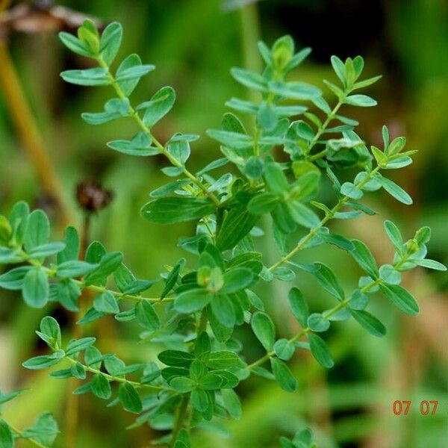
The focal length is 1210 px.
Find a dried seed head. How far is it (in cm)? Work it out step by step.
Pixel: (92, 196)
Edges: (76, 190), (110, 201)
Span in the image = √((110 - 76)² + (201 - 190)²) = 36 px
Physical span ≈ 1.6 cm
Distance = focal length · physical span / span in the image = 1210 · 1.6 / 36 = 53.8 cm
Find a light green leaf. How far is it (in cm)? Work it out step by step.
Pixel: (176, 210)
Edges: (141, 212), (213, 207)
Span in the image = √((213 - 141)² + (212 - 207)²) = 72 px
Physical span ≈ 2.2 cm
Distance = focal length · physical span / span in the image = 1210 · 2.2 / 72 = 37.0 cm
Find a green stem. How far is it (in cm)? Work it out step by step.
Pixel: (325, 316)
Edges: (249, 368), (407, 257)
Span in the image = √((407 - 249)² + (368 - 257)²) = 193 px
Physical span ≈ 6.3 cm
Distance = focal length · physical span / span in the image = 1210 · 6.3 / 193 = 39.5 cm
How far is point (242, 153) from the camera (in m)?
0.37
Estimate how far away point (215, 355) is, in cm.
37.1
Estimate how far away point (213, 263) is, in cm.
34.6
